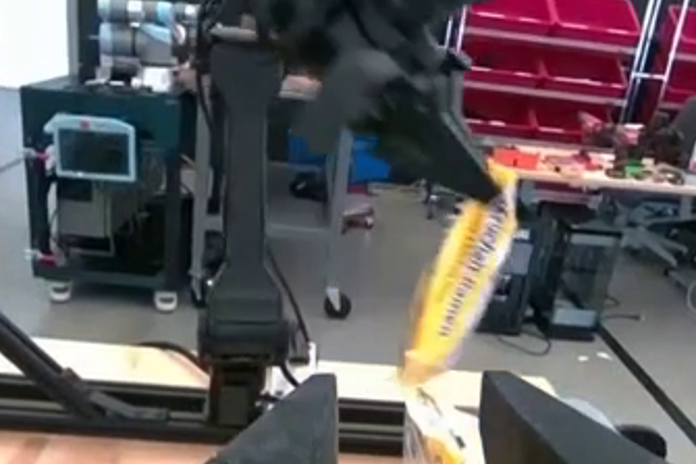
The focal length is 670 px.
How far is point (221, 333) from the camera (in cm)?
61.4
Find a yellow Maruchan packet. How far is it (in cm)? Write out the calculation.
Location: (456, 288)
Edges: (433, 265), (490, 294)
Apparent span = √((490 - 433)² + (294 - 265)²) = 64 px
Real span ≈ 3.6 cm
Depth = focal length · real span / apparent span = 670 · 3.6 / 64 = 37.7 cm
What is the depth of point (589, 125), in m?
3.249
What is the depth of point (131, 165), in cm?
254.8
